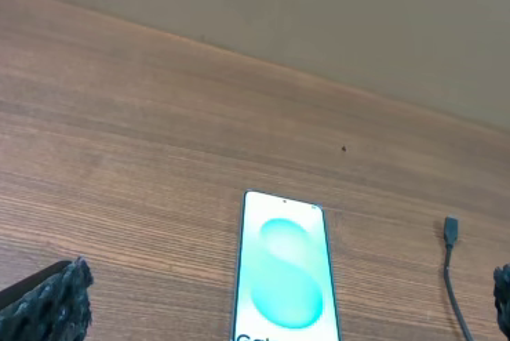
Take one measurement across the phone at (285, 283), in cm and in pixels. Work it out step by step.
Actual size ≈ 6.7 cm
Edges: (238, 279), (333, 288)
Size in pixels = sqrt((333 - 238)^2 + (288 - 279)^2) = 95 px
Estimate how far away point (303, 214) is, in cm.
36.4
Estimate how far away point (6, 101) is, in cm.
37.2
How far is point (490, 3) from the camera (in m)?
0.59
